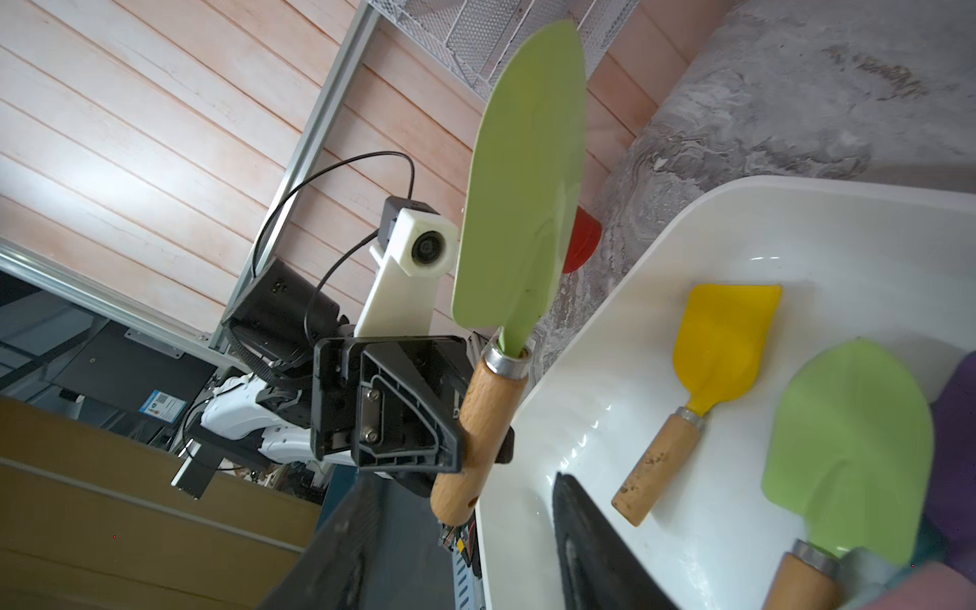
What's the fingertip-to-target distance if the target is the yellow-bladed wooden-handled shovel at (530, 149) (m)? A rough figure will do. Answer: 0.09
